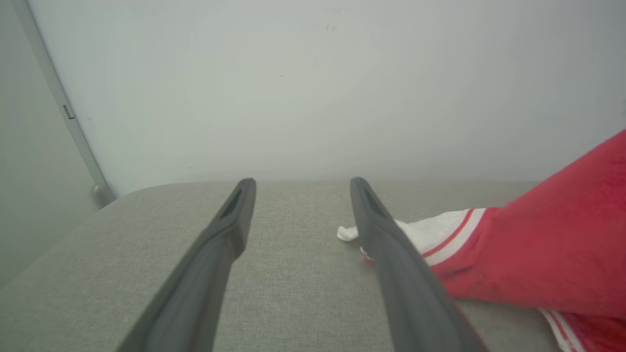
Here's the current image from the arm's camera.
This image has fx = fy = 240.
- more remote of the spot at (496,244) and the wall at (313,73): the wall at (313,73)
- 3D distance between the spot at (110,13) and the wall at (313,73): 0.456 m
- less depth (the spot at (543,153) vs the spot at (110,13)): the spot at (110,13)
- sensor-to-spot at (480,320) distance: 0.193 m
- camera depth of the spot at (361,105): 0.551 m
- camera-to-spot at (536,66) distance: 0.495 m
